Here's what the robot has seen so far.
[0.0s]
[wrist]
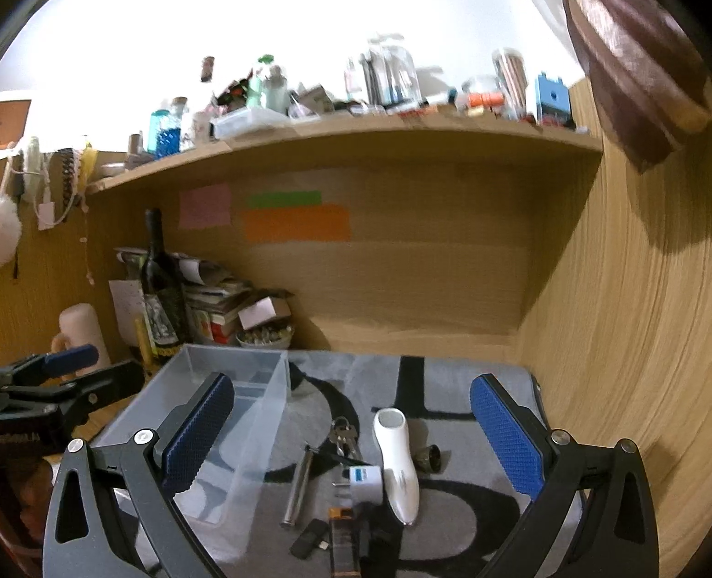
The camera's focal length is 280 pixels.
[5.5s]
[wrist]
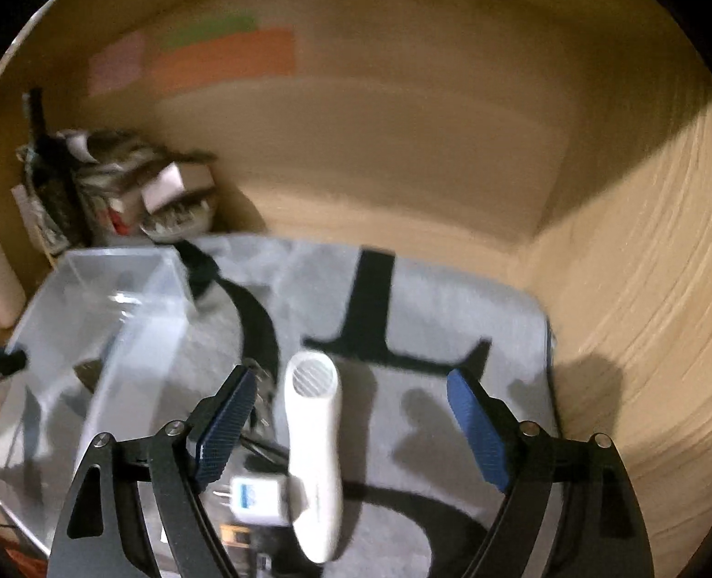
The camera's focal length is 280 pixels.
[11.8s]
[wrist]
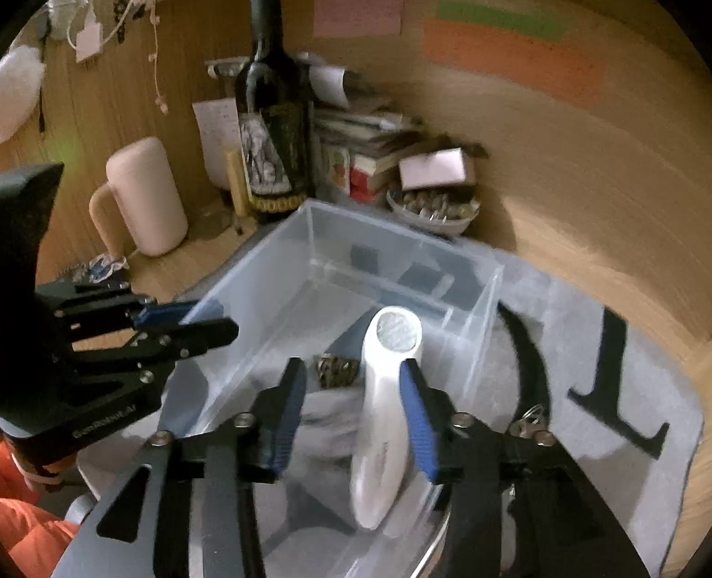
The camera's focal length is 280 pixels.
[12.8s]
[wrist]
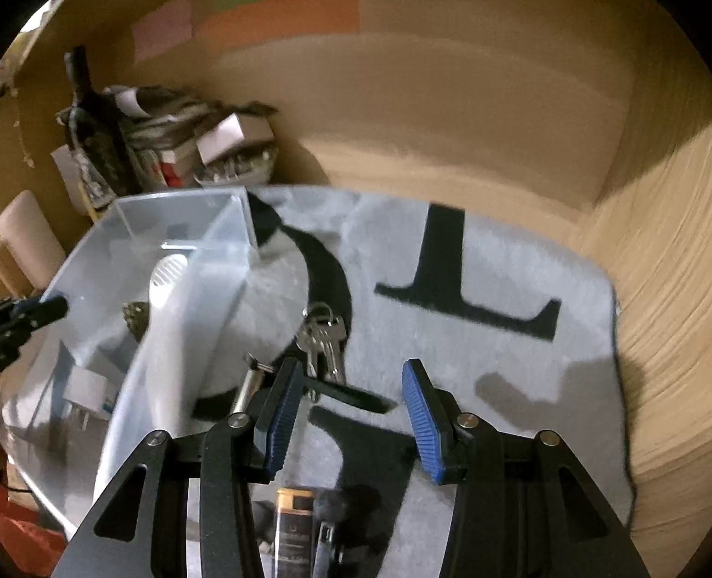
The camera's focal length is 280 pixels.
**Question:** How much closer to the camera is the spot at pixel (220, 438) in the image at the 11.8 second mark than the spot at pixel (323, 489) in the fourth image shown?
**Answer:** 2.7 inches

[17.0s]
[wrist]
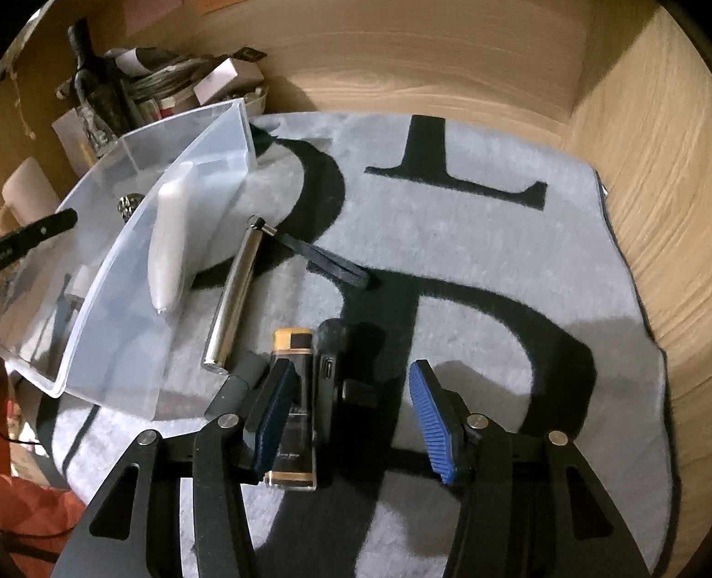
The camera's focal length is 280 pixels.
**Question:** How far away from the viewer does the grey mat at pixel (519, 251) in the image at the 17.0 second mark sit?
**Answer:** ~7.1 inches

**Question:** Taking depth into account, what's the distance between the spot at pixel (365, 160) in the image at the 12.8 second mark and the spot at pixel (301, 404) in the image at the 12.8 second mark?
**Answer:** ~11.7 inches

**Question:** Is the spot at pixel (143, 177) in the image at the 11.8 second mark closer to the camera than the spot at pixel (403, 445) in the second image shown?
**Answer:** no

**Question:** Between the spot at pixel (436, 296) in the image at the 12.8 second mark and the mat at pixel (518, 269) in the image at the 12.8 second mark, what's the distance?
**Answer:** ~4.0 inches

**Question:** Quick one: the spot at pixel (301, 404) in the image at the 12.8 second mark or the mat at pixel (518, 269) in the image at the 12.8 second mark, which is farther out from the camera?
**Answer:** the mat at pixel (518, 269) in the image at the 12.8 second mark

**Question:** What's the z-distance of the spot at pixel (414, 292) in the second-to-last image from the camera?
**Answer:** ~9.2 inches

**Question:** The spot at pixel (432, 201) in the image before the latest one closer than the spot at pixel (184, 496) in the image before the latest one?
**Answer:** no

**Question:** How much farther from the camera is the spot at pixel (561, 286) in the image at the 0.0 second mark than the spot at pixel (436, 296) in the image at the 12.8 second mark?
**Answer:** 3.0 inches

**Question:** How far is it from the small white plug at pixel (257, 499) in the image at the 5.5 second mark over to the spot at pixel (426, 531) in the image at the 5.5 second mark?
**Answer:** ~4.5 inches

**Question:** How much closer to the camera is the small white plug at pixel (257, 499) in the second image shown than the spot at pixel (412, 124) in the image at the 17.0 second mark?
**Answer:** 6.8 inches

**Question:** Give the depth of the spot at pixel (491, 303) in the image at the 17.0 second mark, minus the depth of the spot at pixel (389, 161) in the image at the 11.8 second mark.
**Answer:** -5.3 inches

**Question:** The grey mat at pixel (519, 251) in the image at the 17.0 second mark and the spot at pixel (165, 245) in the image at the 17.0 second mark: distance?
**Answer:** ~9.9 inches

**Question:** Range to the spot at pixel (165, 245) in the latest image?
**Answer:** ~6.4 inches

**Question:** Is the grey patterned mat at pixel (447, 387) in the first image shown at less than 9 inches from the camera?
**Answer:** no

